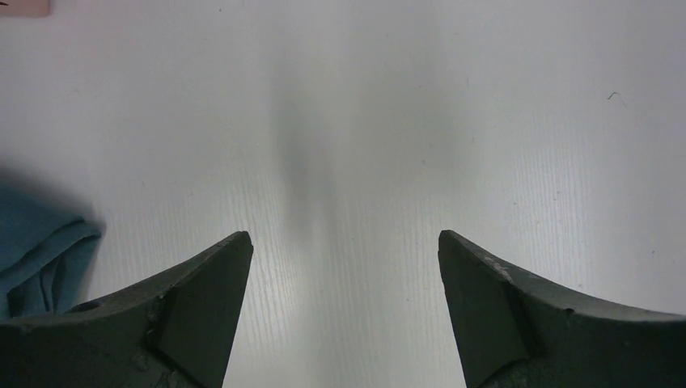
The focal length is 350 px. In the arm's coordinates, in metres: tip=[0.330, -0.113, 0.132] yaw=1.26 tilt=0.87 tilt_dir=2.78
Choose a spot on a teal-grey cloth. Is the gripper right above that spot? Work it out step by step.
Teal-grey cloth: pixel (48, 240)
Spot straight below the gripper: (337, 218)
Offset right in the image ≈ -0.186 m
Offset up in the image ≈ -0.008 m
Image right, in the arm's axes = (cos(yaw), sin(yaw)) = (cos(1.26), sin(1.26)) = (0.306, 0.952)
Image up, in the arm's axes = (-sin(yaw), cos(yaw)) = (-0.952, 0.306)
Move = offset right × image right + offset up × image up = -0.186 × (0.306, 0.952) + (-0.008) × (-0.952, 0.306) = (-0.049, -0.180) m
Goal = tip + move = (0.330, -0.113) + (-0.049, -0.180) = (0.281, -0.293) m
Distance to move = √((-0.049)² + (-0.180)²) = 0.187 m
Lined up (within 0.02 m)? 0.187 ≥ 0.02, so no
